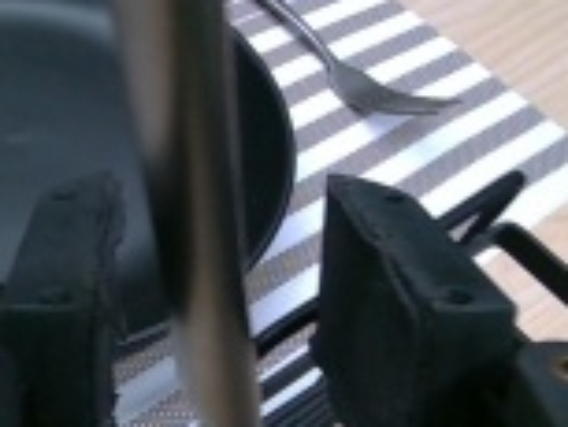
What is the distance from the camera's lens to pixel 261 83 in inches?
12.76

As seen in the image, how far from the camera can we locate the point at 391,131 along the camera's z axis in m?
0.367

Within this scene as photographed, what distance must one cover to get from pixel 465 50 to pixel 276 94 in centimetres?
14.1

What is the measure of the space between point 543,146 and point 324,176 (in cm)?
11.2

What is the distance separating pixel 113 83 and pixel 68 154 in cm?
4.2

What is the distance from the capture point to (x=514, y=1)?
1.521ft

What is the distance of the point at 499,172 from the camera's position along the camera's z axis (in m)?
0.368

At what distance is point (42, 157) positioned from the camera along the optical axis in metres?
0.294

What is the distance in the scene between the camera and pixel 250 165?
0.306m

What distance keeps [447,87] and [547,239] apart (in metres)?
0.091

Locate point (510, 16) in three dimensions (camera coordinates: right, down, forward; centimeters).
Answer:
(11.8, -10.5, 45.1)

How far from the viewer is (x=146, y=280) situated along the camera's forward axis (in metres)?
0.268

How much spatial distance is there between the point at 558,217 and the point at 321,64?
0.123m

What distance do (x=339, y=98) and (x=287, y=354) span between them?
138 millimetres

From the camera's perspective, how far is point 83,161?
0.298 metres

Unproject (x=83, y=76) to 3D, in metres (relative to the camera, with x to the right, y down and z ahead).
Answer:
(-0.083, -0.057, 0.324)

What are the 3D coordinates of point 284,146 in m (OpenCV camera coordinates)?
(-0.001, -0.025, 0.305)

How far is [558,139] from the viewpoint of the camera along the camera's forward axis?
39.5cm
